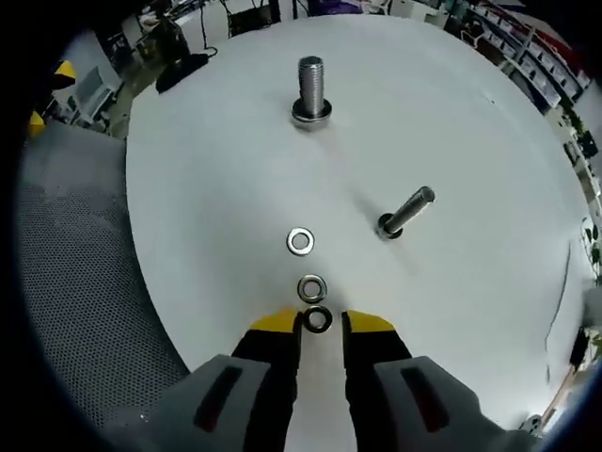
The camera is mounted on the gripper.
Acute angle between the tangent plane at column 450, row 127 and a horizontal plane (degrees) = 0
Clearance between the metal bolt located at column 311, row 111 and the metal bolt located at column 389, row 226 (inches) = 3.5
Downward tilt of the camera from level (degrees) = 73
